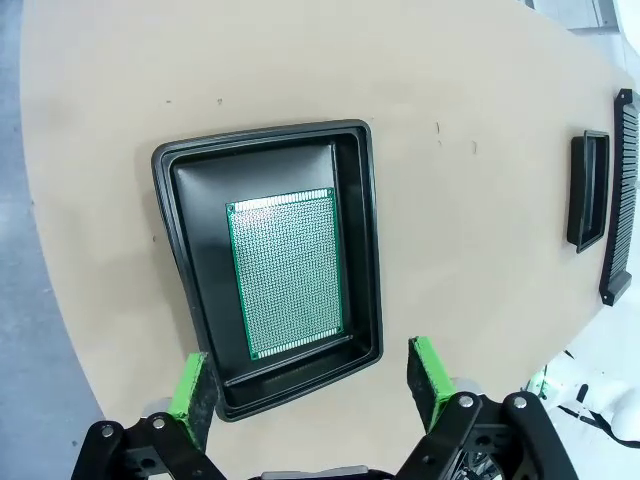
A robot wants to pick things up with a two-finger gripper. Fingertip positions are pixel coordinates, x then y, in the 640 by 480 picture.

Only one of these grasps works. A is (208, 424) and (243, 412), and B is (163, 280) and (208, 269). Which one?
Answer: B

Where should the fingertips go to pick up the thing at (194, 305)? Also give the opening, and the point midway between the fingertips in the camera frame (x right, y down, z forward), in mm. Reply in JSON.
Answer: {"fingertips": [[168, 302], [213, 290]], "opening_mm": 30, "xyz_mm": [-81, 33, 219]}

